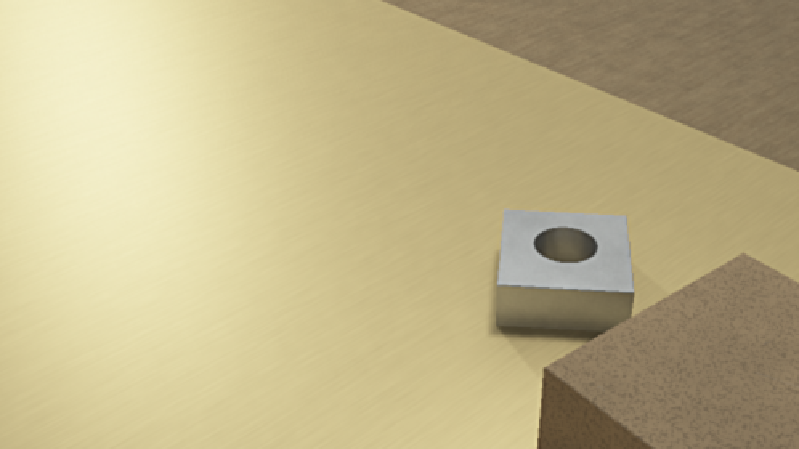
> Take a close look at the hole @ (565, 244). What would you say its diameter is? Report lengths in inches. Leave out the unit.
1.3
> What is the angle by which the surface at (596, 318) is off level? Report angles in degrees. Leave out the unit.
90
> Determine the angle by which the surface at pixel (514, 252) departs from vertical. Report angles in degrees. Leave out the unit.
90
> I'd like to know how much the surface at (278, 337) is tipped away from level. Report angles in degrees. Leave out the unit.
0
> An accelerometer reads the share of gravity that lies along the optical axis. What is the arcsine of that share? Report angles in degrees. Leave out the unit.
33
